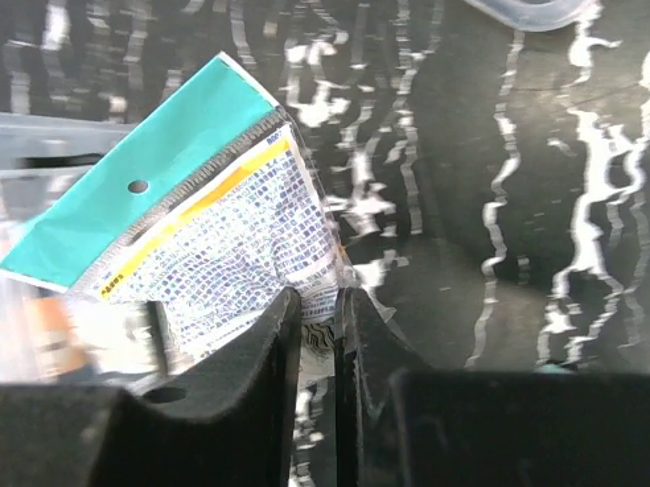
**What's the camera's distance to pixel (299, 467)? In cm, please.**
29.0 cm

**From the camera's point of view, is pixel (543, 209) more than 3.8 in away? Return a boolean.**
true

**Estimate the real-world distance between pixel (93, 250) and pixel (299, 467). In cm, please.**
20.9 cm

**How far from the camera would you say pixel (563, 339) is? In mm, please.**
213 mm

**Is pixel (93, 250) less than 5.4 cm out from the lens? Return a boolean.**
false

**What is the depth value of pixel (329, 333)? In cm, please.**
15.0 cm

